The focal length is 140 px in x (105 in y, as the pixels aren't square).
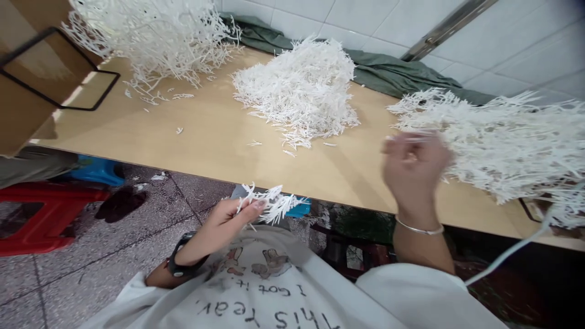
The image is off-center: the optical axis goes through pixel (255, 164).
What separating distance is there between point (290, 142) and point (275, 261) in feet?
1.03

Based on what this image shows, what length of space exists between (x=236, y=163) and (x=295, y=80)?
0.780 ft

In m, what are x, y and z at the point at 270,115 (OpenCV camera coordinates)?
(0.035, -0.154, 0.339)

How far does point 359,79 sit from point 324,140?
1.238 ft

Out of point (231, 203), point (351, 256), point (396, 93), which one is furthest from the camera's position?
point (351, 256)

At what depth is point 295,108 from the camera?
31.5cm

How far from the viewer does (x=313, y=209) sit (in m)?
1.10

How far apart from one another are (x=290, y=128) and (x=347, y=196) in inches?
9.04

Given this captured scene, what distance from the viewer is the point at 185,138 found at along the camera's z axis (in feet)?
0.92

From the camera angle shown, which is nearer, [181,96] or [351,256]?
[181,96]

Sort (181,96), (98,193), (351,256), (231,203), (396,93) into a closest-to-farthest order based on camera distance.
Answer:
1. (231,203)
2. (181,96)
3. (396,93)
4. (98,193)
5. (351,256)

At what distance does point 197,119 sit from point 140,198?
0.92 meters

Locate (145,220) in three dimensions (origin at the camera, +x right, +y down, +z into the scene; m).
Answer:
(-0.659, 0.439, 0.857)

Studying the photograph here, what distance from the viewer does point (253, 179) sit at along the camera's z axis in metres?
0.27

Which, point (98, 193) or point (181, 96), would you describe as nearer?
point (181, 96)

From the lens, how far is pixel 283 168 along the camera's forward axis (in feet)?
0.97

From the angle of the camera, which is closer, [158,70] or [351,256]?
[158,70]

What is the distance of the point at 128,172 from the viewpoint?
38.42 inches

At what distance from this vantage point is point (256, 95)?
0.35m

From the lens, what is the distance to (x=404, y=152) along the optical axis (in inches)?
6.56

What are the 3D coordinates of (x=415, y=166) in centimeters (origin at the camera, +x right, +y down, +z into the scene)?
(18.0, 0.4, 16.2)

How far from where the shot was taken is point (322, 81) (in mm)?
287

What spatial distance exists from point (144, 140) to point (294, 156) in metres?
0.29
